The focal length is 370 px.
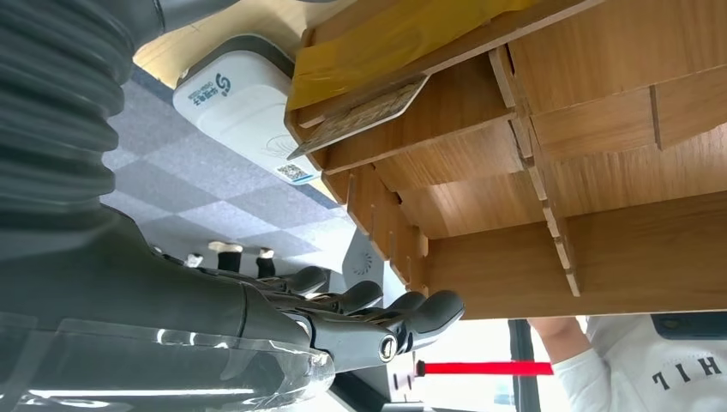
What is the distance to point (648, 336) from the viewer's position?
721 mm

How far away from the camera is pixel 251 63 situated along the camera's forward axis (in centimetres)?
20.5

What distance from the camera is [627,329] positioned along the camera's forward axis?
29.68 inches

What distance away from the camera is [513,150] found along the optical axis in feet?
0.597

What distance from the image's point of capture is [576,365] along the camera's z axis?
74.3 centimetres
